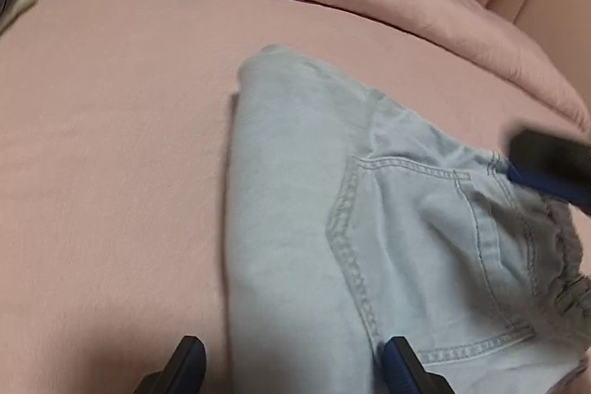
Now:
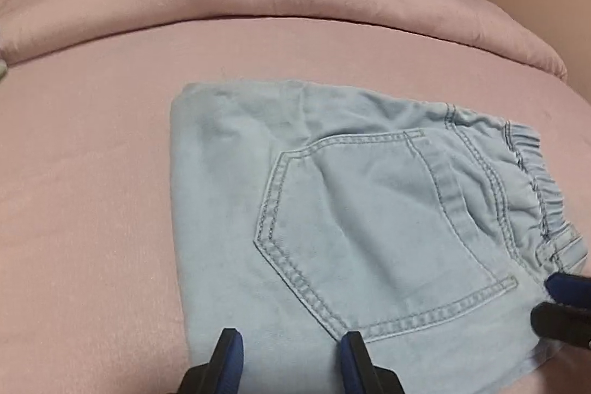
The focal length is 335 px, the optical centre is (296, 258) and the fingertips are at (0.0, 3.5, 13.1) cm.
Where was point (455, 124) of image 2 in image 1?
[496, 172]
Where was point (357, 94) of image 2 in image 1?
[422, 123]
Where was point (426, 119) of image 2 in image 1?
[473, 161]
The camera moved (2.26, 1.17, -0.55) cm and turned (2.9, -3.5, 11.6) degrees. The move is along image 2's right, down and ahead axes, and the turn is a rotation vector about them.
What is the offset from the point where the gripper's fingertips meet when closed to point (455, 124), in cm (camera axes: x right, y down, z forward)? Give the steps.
In image 1: (496, 172)
Lens distortion: too large to triangulate
Estimated depth ≈ 18.3 cm
Right of the camera ≈ 10.0 cm
Down from the camera ≈ -8.4 cm
Offset = (right, down, depth) - fingertips = (10.0, -8.4, 18.3) - (0.0, 3.5, 13.1) = (10.0, -11.9, 5.2) cm
Would the fingertips close on that exact spot? no
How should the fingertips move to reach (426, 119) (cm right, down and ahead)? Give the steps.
In image 1: (473, 161)
Lens distortion: too large to triangulate
Estimated depth ≈ 18.1 cm
Right of the camera ≈ 7.9 cm
Down from the camera ≈ -8.5 cm
Offset = (right, down, depth) - fingertips = (7.9, -8.5, 18.1) - (0.0, 3.5, 13.1) = (7.9, -12.0, 5.0) cm
Would the fingertips close on that exact spot? no
